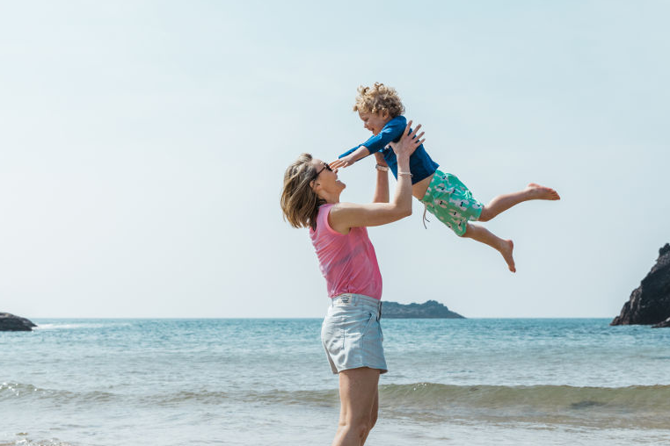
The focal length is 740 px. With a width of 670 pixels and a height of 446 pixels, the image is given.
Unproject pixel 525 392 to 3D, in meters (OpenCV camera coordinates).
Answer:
(3.12, 2.77, 12.08)

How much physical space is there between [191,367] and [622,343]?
59.7 ft

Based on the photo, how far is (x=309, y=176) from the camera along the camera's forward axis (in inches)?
148

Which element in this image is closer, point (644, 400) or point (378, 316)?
point (378, 316)

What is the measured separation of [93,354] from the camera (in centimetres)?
2312

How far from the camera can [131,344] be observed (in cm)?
3032

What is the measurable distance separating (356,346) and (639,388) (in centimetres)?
993

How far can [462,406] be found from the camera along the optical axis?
1134 centimetres

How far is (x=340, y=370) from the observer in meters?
3.73

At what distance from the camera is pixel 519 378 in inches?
565

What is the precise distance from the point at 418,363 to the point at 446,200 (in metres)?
13.6

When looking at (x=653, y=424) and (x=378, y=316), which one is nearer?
(x=378, y=316)

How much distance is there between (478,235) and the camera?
18.2 ft

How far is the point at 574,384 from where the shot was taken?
43.9 ft

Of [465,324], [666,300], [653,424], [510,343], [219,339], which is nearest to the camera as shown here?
[653,424]

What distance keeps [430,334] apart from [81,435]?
35.4 meters

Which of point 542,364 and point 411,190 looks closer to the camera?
point 411,190

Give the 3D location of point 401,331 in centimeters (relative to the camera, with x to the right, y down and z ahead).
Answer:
(440, 719, 4884)

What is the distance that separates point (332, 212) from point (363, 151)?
0.80m

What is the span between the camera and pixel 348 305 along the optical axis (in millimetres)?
3730

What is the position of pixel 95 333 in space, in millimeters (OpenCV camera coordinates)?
(-16434, 7568, 50638)

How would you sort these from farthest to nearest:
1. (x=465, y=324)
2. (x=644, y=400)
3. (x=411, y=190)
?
1. (x=465, y=324)
2. (x=644, y=400)
3. (x=411, y=190)

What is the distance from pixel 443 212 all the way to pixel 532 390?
786 centimetres
